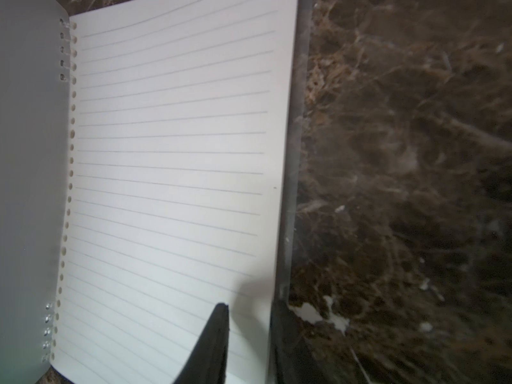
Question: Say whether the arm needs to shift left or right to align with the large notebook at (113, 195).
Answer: left

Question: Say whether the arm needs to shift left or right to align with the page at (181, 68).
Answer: left

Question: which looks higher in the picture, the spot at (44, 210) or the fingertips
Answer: the spot at (44, 210)

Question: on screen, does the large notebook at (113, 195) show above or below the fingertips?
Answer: above

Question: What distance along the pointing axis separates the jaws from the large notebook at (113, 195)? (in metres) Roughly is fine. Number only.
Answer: 0.06

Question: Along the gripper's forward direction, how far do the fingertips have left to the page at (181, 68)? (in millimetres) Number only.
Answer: 68

